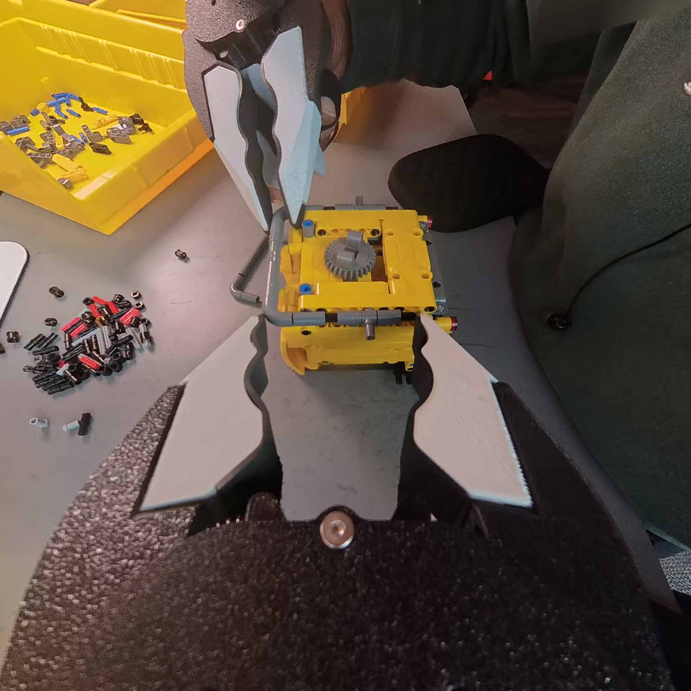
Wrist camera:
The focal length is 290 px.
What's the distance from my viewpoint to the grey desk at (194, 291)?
10.9 inches
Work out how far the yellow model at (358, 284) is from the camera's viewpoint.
6.0 inches
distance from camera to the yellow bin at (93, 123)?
15.3 inches
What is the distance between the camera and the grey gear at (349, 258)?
6.1 inches
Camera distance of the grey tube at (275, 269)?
6.1 inches
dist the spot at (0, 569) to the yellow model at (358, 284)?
11.0 inches
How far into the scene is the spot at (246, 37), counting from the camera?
6.6 inches
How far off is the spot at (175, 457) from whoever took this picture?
2.7 inches
